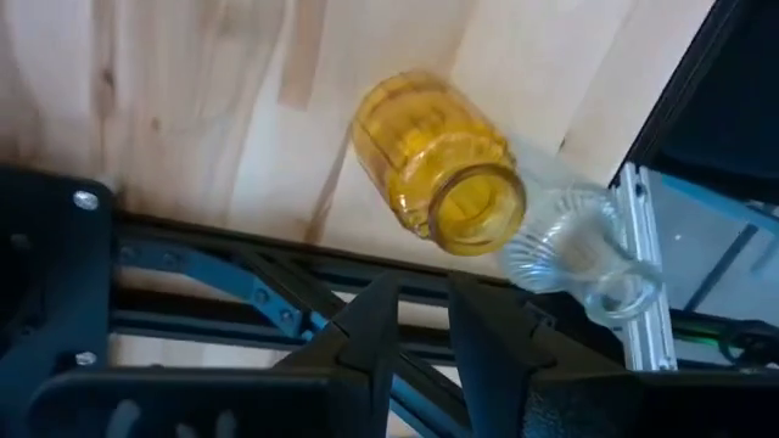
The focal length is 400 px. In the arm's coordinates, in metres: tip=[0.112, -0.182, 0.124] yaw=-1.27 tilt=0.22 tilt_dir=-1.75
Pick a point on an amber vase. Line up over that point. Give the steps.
Amber vase: pixel (436, 179)
Spot straight below the gripper: (369, 167)
Gap right in the image ≈ 0.014 m
Gap up in the image ≈ 0.017 m, after correcting for the viewing angle (in raw pixels, the point is below the landing spot)
Image right, in the arm's axes = (cos(yaw), sin(yaw)) = (cos(-1.27), sin(-1.27)) = (0.296, -0.955)
Image up, in the arm's axes = (-sin(yaw), cos(yaw)) = (0.955, 0.296)
Move = gap right × image right + gap up × image up = 0.014 × (0.296, -0.955) + 0.017 × (0.955, 0.296) = (0.020, -0.008) m
Target = tip + move = (0.112, -0.182) + (0.020, -0.008) = (0.132, -0.190) m
Distance to move = √(0.020² + (-0.008)²) = 0.022 m
Lined up to begin with (within 0.02 m)? 0.022 ≥ 0.02, so no
